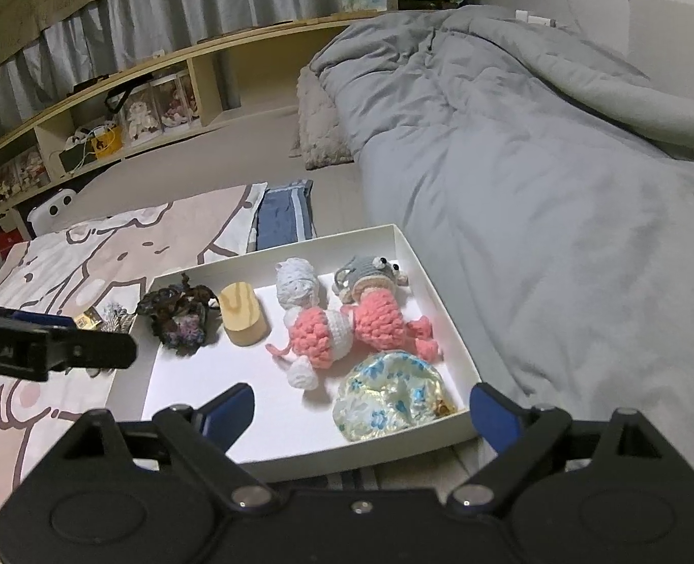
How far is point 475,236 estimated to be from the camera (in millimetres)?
321

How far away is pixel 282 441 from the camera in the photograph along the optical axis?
0.961ft

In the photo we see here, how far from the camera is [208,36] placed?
1.170m

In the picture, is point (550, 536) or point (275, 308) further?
point (275, 308)

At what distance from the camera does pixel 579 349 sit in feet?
0.605

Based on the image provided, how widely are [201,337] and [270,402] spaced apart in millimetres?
119

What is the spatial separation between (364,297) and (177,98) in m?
1.183

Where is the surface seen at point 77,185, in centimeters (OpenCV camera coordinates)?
(-104.8, -37.9, 116.5)

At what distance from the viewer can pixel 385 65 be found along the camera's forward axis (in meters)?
0.702

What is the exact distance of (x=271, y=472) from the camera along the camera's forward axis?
246 millimetres

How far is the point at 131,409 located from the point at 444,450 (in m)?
0.295

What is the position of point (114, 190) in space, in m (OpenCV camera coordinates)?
(-0.654, -0.260, 0.900)

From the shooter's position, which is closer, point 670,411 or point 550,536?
point 550,536

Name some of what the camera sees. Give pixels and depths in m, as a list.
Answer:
- blue folded cloth (284, 218): 0.592 m
- bulky grey duvet (561, 170): 0.303 m
- dark crochet flower (177, 315): 0.378 m
- wooden oval block (242, 315): 0.395 m
- white shallow box (416, 257): 0.388 m
- cartoon-print blanket (78, 257): 0.626 m

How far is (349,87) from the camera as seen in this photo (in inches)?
27.66

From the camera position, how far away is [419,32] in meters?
0.733

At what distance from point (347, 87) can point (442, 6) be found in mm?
639

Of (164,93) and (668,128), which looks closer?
(668,128)
